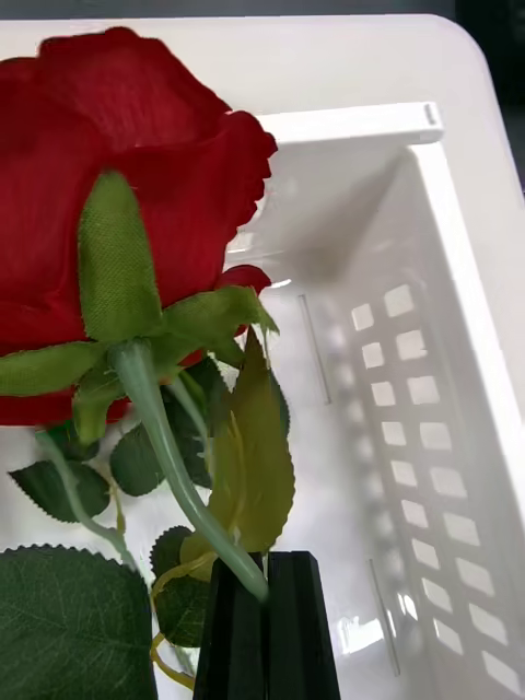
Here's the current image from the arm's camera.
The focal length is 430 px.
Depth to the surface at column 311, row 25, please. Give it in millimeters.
331 millimeters

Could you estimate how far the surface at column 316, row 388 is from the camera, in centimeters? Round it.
28 centimeters

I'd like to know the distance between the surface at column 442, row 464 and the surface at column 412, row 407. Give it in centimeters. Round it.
3 centimeters

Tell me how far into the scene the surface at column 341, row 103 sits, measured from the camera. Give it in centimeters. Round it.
33 centimeters

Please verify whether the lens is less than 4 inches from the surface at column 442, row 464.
no

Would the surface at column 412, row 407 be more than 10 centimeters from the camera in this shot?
yes

